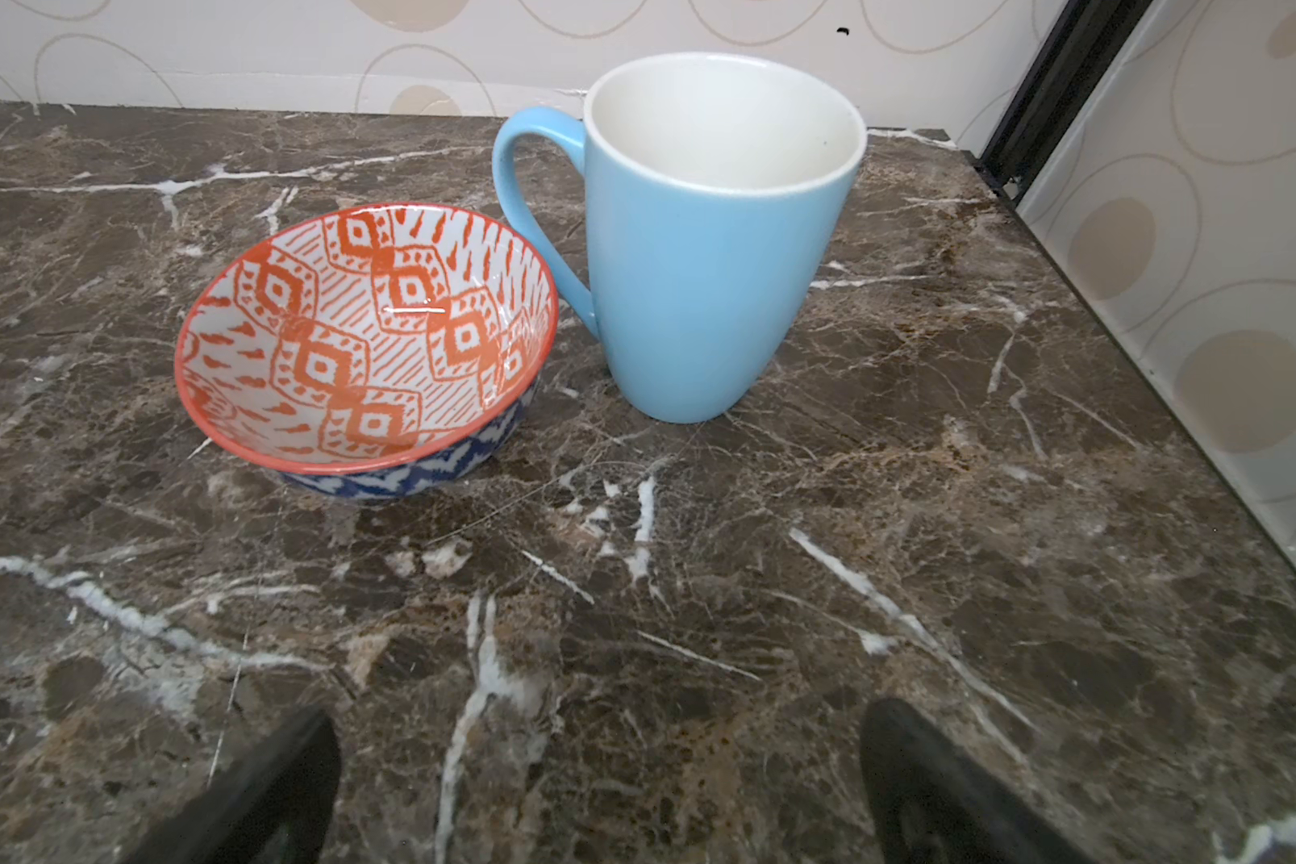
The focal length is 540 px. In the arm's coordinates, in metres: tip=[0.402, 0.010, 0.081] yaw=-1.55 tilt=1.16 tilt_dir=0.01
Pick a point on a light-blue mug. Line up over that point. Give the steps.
Light-blue mug: at (700, 278)
Going straight down, the gripper lands at: (591, 795)
Error right in the picture ≈ 0.030 m
Error up in the picture ≈ 0.109 m
Picture right, in the arm's axes = (cos(yaw), sin(yaw)) = (cos(-1.55), sin(-1.55)) = (0.021, -1.000)
Picture up, in the arm's axes = (-sin(yaw), cos(yaw)) = (1.000, 0.021)
Move = error right · picture right + error up · picture up = 0.030 · (0.021, -1.000) + 0.109 · (1.000, 0.021) = (0.110, -0.028) m
New position = tip + move = (0.402, 0.010) + (0.110, -0.028) = (0.512, -0.018) m
Length of the move = √(0.110² + (-0.028)²) = 0.114 m
Already lined up (within 0.02 m)? 0.114 ≥ 0.02, so no
